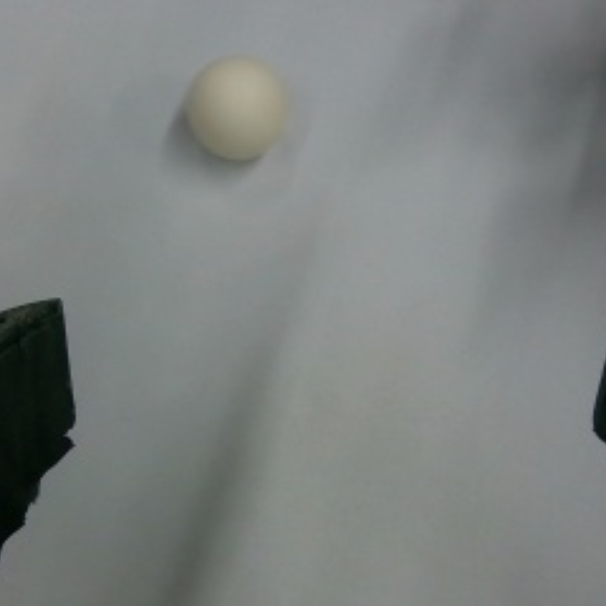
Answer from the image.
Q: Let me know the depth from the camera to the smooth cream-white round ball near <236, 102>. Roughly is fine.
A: 8 inches
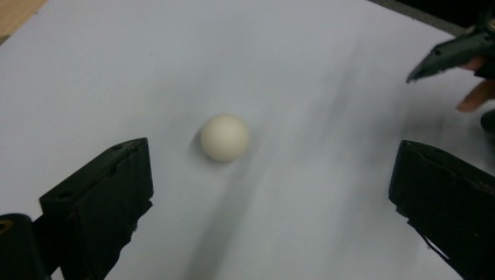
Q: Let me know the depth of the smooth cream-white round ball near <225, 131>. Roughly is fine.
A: 8 inches
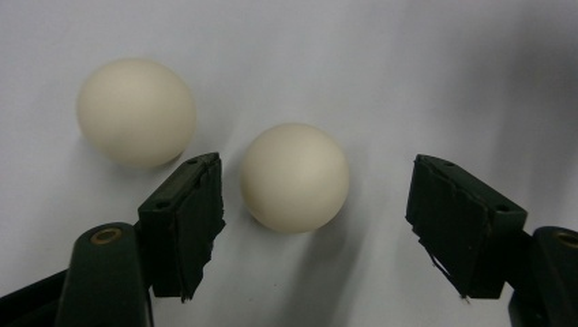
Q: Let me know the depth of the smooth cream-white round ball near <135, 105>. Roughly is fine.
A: 4 inches
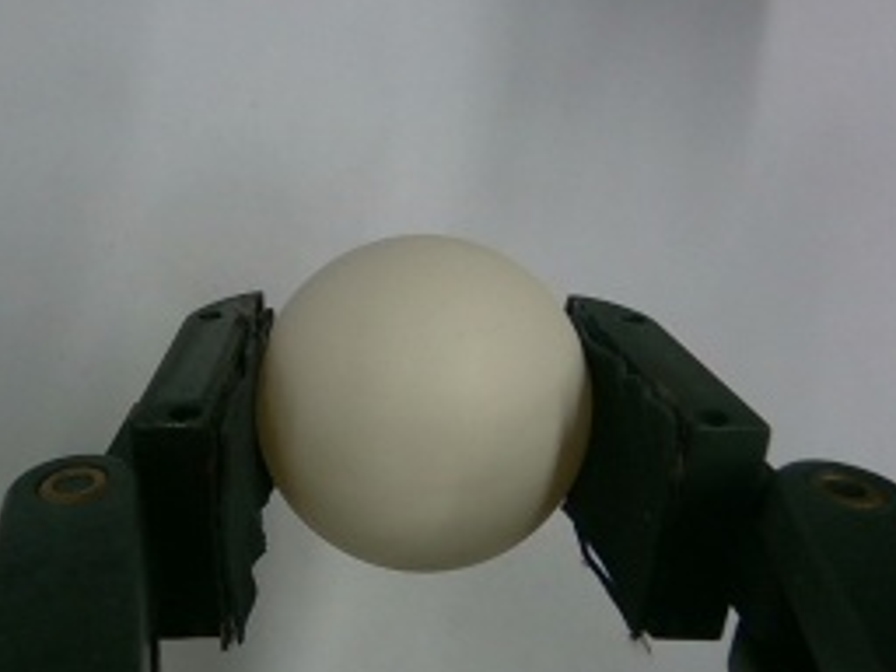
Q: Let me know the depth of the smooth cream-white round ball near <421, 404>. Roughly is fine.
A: 3 inches
